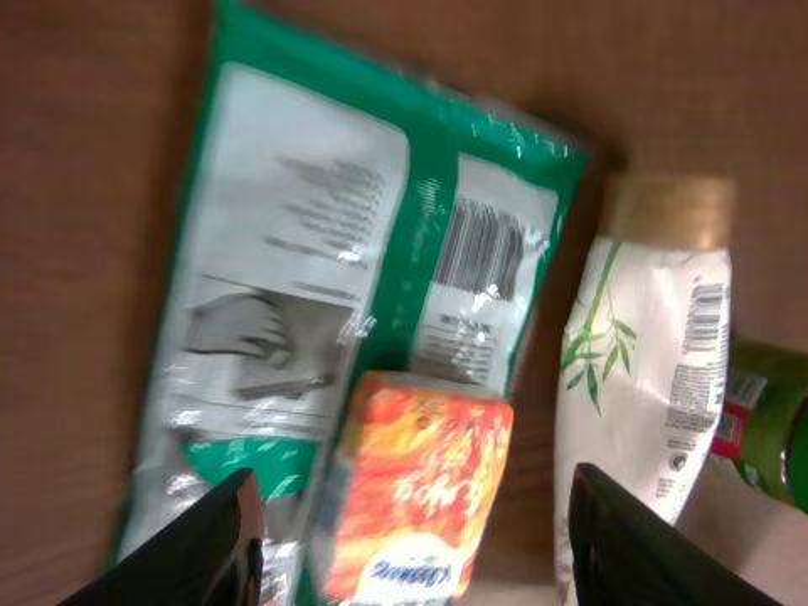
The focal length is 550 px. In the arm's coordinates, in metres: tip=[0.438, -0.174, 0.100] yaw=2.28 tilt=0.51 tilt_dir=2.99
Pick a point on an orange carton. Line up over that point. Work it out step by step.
Orange carton: at (414, 473)
Where the gripper would land: (306, 371)
Gap right in the image ≈ 0.031 m
Gap up in the image ≈ -0.033 m
Image right, in the arm's axes = (cos(yaw), sin(yaw)) = (cos(2.28), sin(2.28)) = (-0.651, 0.759)
Image up, in the arm's axes = (-sin(yaw), cos(yaw)) = (-0.759, -0.651)
Move = gap right · image right + gap up · image up = 0.031 · (-0.651, 0.759) + (-0.033) · (-0.759, -0.651) = (0.005, 0.045) m
Target = tip + move = (0.438, -0.174) + (0.005, 0.045) = (0.443, -0.129) m
Distance to move = √(0.005² + 0.045²) = 0.045 m
Lined up before moving (within 0.02 m)? 0.045 ≥ 0.02, so no
